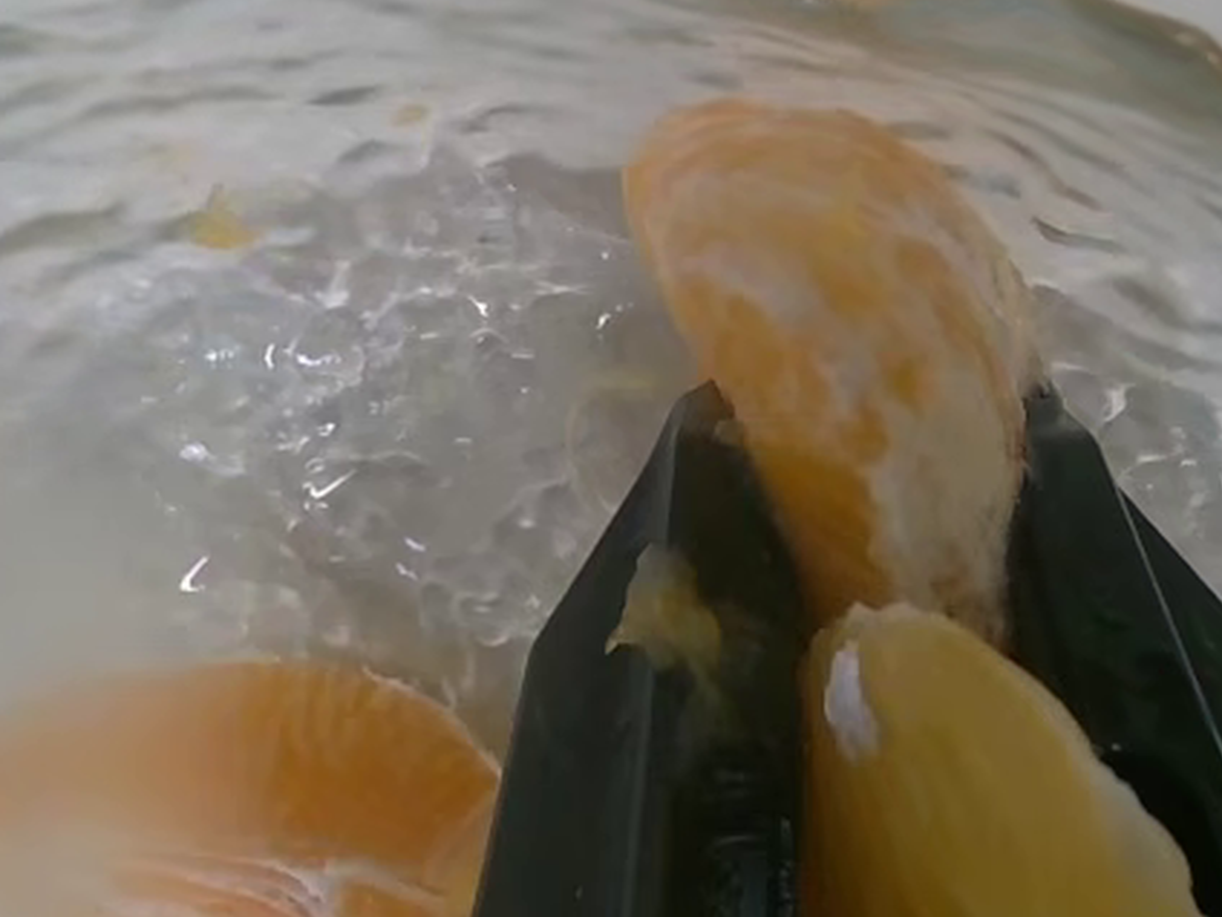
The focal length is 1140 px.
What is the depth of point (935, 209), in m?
0.082
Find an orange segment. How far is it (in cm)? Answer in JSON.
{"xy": [843, 292], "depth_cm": 7.5}
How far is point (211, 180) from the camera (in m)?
0.107
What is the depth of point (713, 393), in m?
0.080
